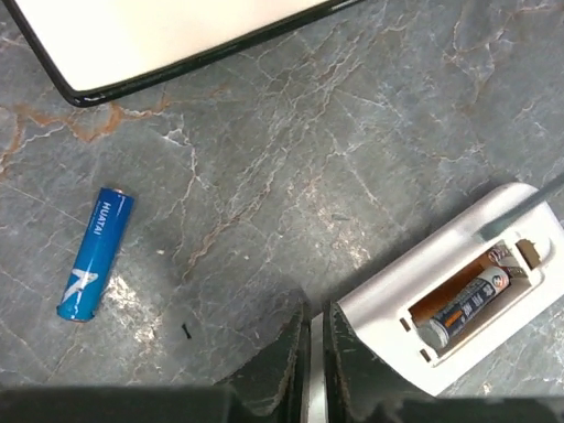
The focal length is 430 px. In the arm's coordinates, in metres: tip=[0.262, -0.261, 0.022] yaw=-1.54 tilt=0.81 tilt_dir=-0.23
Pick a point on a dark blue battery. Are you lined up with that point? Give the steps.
Dark blue battery: at (78, 304)
Going straight down, the gripper lands at: (305, 307)
Error right in the image ≈ -0.075 m
Error up in the image ≈ 0.007 m
Image right, in the arm's axes = (cos(yaw), sin(yaw)) = (cos(-1.54), sin(-1.54)) = (0.031, -1.000)
Image up, in the arm's axes = (-sin(yaw), cos(yaw)) = (1.000, 0.031)
Move = error right * image right + error up * image up = -0.075 * (0.031, -1.000) + 0.007 * (1.000, 0.031) = (0.005, 0.075) m
Target = tip + move = (0.262, -0.261) + (0.005, 0.075) = (0.267, -0.186) m
Length of the move = sqrt(0.005^2 + 0.075^2) = 0.075 m
Lined up (within 0.02 m)? 0.075 >= 0.02, so no
